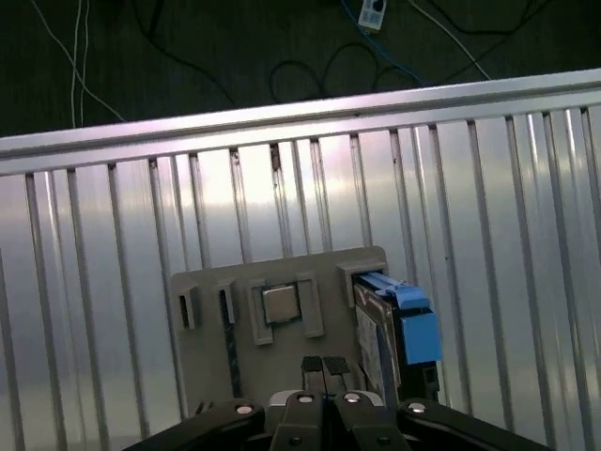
estimated depth of the point at [193, 325] ... 33.1 centimetres
larger camera distance the point at [392, 373] or the point at [208, 99] ... the point at [208, 99]
more distant of the point at [319, 81] / the point at [379, 141] ... the point at [319, 81]
the point at [343, 253] depth estimate ... 36.0 centimetres
